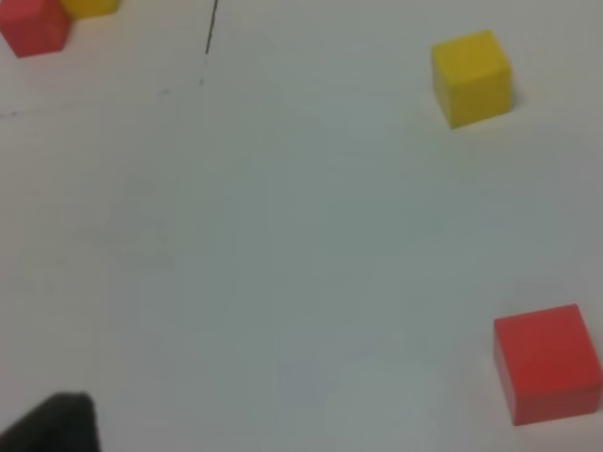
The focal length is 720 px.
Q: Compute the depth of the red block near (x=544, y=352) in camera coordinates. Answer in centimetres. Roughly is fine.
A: 31 cm
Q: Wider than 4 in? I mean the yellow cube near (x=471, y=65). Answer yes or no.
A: no
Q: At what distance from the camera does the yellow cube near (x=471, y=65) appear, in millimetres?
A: 417 mm
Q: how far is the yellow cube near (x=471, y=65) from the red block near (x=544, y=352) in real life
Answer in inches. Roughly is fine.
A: 7 in
